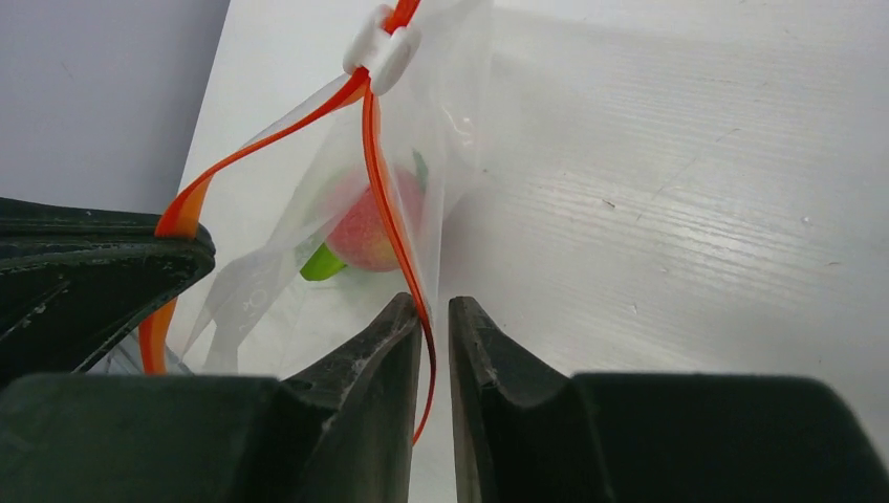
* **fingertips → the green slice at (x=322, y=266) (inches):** 8.3
